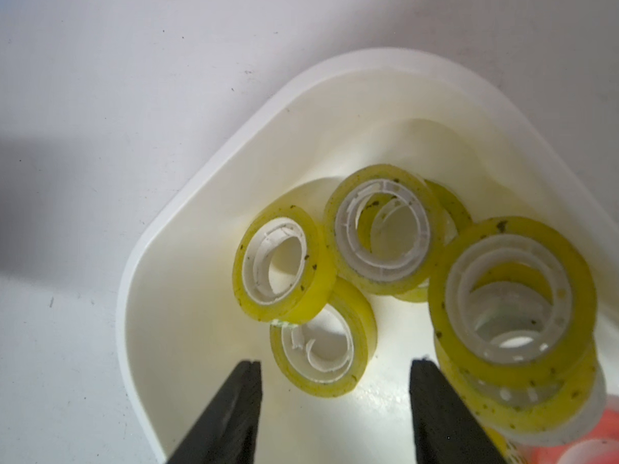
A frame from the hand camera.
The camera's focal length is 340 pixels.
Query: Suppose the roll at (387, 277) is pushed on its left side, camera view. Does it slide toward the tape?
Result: no
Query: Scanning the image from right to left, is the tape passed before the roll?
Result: no
